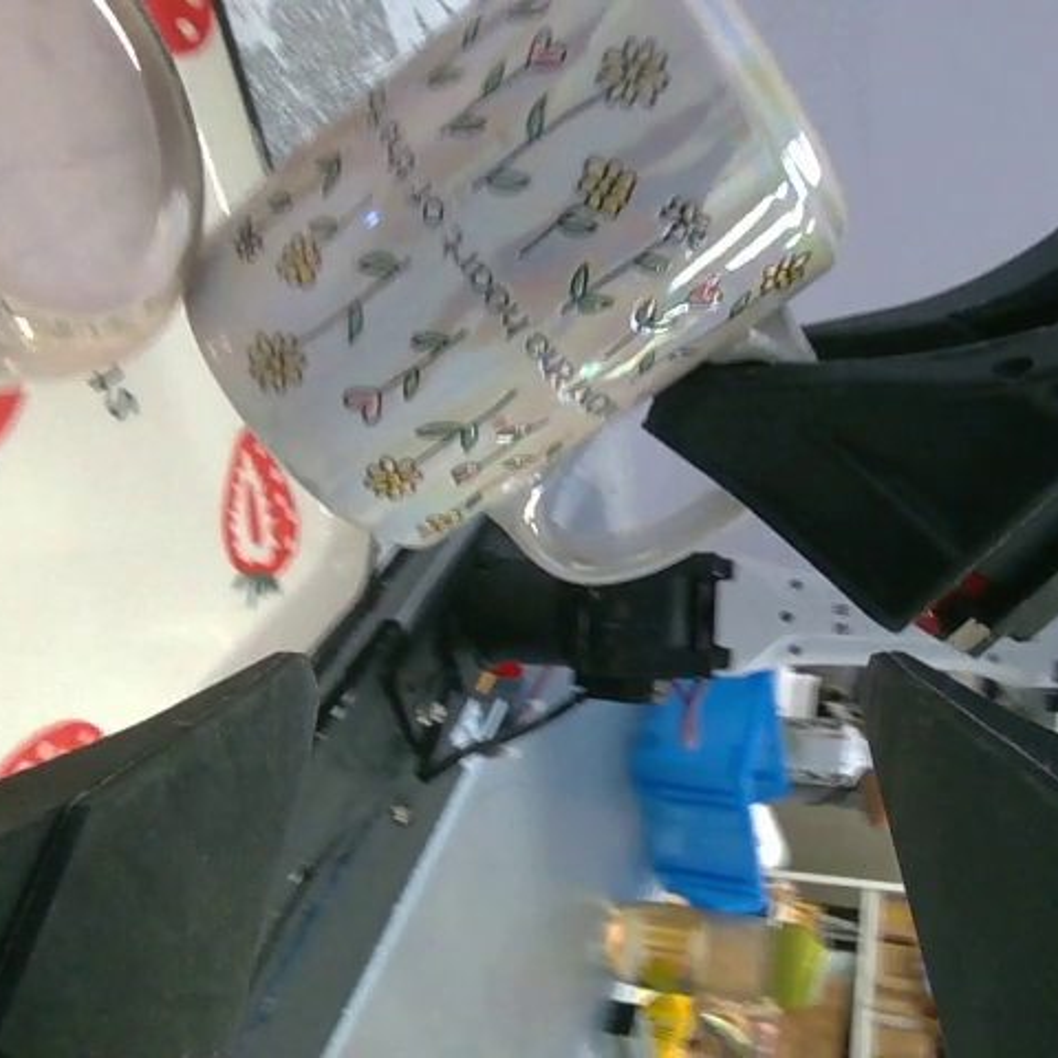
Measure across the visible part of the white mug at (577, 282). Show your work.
Real size ≈ 11.7 cm
Edges: (316, 495), (797, 105)
Apparent size = √((797 - 316)² + (495 - 105)²) = 619 px
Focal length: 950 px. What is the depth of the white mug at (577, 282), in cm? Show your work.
Depth = focal length · real size / apparent size = 950 · 11.7 / 619 = 18.0 cm
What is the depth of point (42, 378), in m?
0.161
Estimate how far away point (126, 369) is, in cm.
31.9
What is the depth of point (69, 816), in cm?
8.1
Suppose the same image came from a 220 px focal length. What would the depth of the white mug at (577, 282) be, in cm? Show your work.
Depth = focal length · real size / apparent size = 220 · 11.7 / 619 = 4.2 cm
